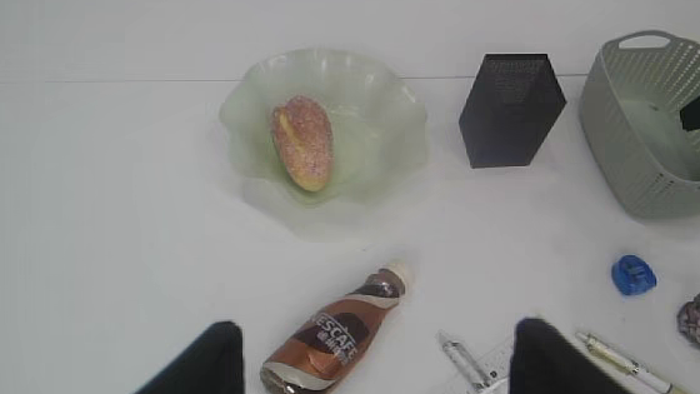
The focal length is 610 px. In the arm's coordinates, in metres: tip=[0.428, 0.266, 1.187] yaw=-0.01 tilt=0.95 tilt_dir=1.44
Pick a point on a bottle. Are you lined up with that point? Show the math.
Bottle: pixel (339, 339)
Where the gripper would land, going straight down: below the picture
Offset right in the picture ≈ 0.034 m
Offset up in the picture ≈ 0.143 m
Picture right, in the arm's axes = (cos(yaw), sin(yaw)) = (cos(-0.01), sin(-0.01)) = (1.000, -0.010)
Picture up, in the arm's axes = (-sin(yaw), cos(yaw)) = (0.010, 1.000)
Move = offset right × picture right + offset up × picture up = 0.034 × (1.000, -0.010) + 0.143 × (0.010, 1.000) = (0.035, 0.143) m
New position = tip + move = (0.428, 0.266) + (0.035, 0.143) = (0.463, 0.409) m
Distance to move = √(0.035² + 0.143²) = 0.147 m
Lined up (within 0.02 m)? 0.147 ≥ 0.02, so no
